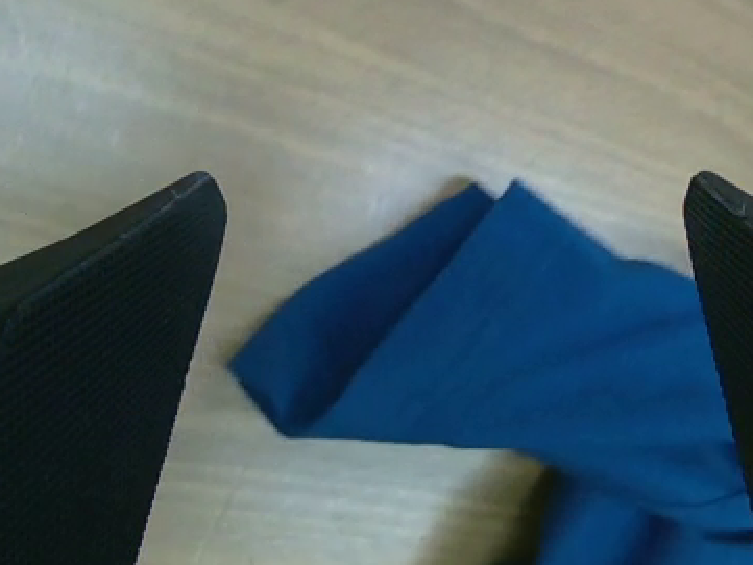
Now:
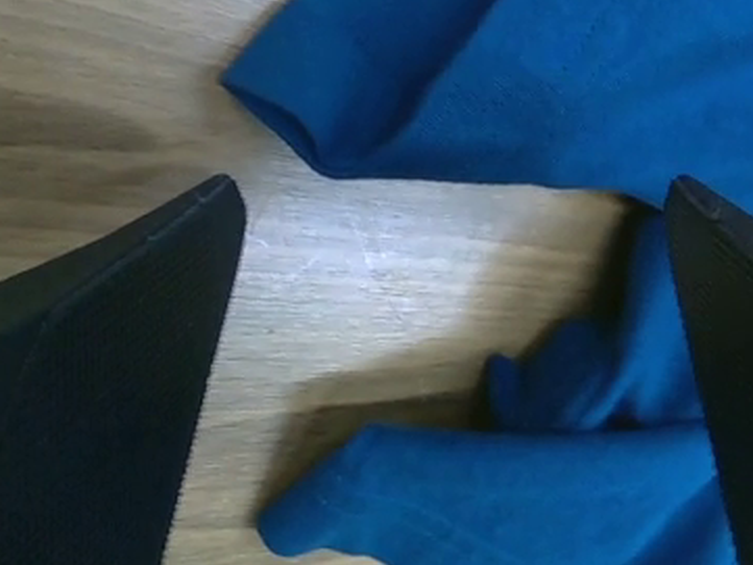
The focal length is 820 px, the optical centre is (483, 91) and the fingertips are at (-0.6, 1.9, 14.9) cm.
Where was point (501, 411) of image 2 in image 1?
out of view
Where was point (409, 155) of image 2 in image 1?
[344, 422]
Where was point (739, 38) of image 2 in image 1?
[597, 332]
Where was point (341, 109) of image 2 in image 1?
[298, 389]
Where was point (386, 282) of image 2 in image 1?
[343, 524]
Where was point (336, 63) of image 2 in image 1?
[304, 356]
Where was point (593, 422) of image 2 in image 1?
out of view
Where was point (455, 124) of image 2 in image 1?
[379, 401]
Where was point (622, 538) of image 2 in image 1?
out of view
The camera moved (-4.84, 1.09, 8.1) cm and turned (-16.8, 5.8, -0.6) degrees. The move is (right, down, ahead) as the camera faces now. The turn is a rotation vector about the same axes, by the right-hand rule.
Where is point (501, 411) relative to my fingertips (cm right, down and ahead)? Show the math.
In image 1: out of view, so can't triangulate
Depth by eye ≈ 20.6 cm
Right of the camera = (x − centre x) × depth / focal length = (501 − 483) × 20.6 / 820 = 0.5 cm
Down from the camera = (y − centre y) × depth / focal length = (411 − 91) × 20.6 / 820 = 8.0 cm
From the fingertips = (right, down, depth) − fingertips = (0.5, 8.0, 20.6) − (-0.6, 1.9, 14.9) = (1.1, 6.1, 5.7) cm
If I closed now, would that point be between the fingertips? no
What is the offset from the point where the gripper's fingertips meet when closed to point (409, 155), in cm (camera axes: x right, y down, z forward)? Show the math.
In image 1: (344, 422)
Lens distortion: small
With the camera's turn undone = (344, 422) rotated by (16.8, -5.8, 0.6) degrees = (267, 168)
Shift in x = 267 − 409 = -142 px
Pixels from centre = 267 − 483 = -216 px
Depth = (focal length × move right − pixels from centre × move ahead) / shift = (820 × (-4.84) − (-216) × 8.1) / (-142) = (-3968.8 − (-1749.6)) / (-142) = -2219.2 / (-142) = 15.6 cm
Right of the camera = (x − centre x) × depth / focal length = (409 − 483) × 15.6 / 820 = -1.4 cm
Down from the camera = (y − centre y) × depth / focal length = (155 − 91) × 15.6 / 820 = 1.2 cm
From the fingertips = (right, down, depth) − fingertips = (-1.4, 1.2, 15.6) − (-0.6, 1.9, 14.9) = (-0.8, -0.7, 0.7) cm
If I closed now, would that point be between the fingertips? maybe
